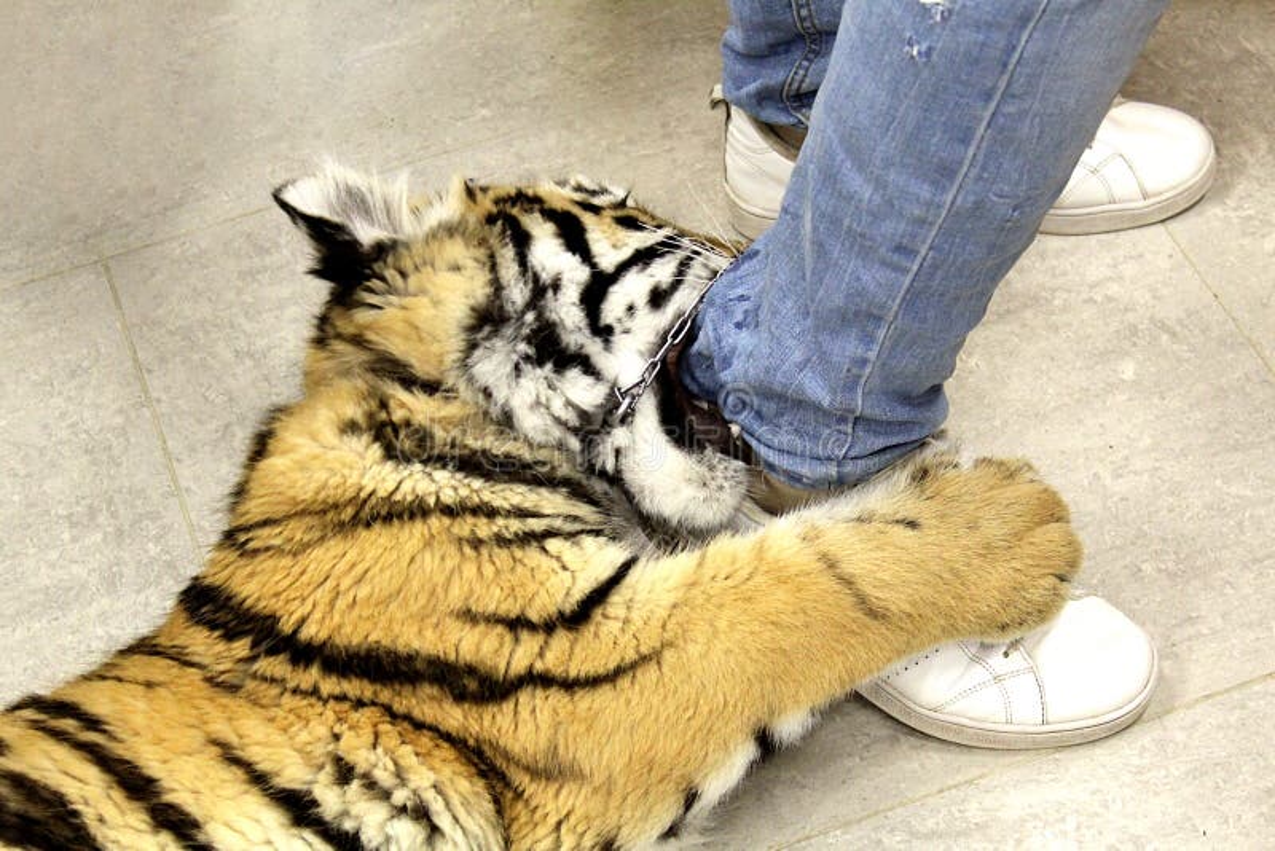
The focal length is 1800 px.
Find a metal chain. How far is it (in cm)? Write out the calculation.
Position in the image: (657, 359)
Opposite edges: (611, 423), (722, 270)
Apparent span = √((722 − 611)² + (423 − 270)²) = 189 px
Real span ≈ 9.0 cm
Depth = focal length × real span / apparent span = 1800 × 9.0 / 189 = 85.7 cm
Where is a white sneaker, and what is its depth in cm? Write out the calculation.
Position in the image: (1094, 196)
Opposite edges: (725, 172), (1213, 168)
Apparent span = √((1213 − 725)² + (172 − 168)²) = 488 px
Real span ≈ 28.4 cm
Depth = focal length × real span / apparent span = 1800 × 28.4 / 488 = 104.8 cm
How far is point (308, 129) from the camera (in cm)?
117.6
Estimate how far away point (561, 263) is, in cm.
87.1
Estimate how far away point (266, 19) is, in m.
1.237
